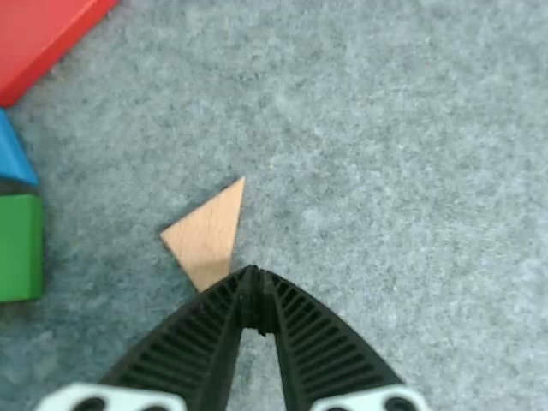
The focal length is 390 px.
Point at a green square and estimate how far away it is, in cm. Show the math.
Location: (20, 210)
Endpoints: (21, 195), (21, 300)
Apparent size = 300 - 195 = 105 px
Physical size ≈ 3.4 cm
Distance = focal length × physical size / apparent size = 390 × 3.4 / 105 = 12.6 cm
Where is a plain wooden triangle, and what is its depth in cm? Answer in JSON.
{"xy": [200, 239], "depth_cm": 12.9}
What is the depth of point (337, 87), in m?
0.147
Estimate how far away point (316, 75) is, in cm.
14.8
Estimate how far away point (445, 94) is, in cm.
14.8
